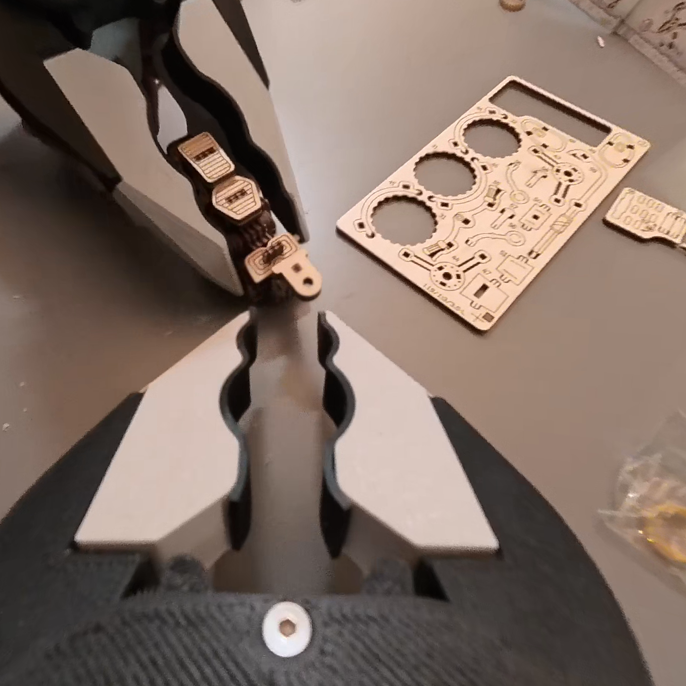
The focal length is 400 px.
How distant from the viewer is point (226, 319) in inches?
7.18

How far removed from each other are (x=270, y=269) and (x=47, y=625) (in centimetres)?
13.3

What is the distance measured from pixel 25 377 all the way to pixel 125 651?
164mm

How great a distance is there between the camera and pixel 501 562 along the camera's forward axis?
0.213 feet

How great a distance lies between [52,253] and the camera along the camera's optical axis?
18.8cm

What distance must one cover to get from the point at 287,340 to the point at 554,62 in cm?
26.4

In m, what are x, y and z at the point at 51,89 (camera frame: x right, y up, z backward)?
(-0.094, 0.082, -0.119)

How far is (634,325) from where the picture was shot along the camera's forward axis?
202 millimetres

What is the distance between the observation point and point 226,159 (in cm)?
16.0

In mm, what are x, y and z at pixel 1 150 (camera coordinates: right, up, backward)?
(-202, 113, -213)

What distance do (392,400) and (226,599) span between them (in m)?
0.06

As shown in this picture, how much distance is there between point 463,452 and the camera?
8.3 centimetres

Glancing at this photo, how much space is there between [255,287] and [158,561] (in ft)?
0.41

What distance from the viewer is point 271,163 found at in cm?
16.9

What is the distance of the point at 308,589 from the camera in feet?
0.46

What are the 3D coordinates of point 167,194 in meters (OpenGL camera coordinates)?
(-0.066, 0.055, -0.143)

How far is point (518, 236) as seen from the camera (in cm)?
21.7
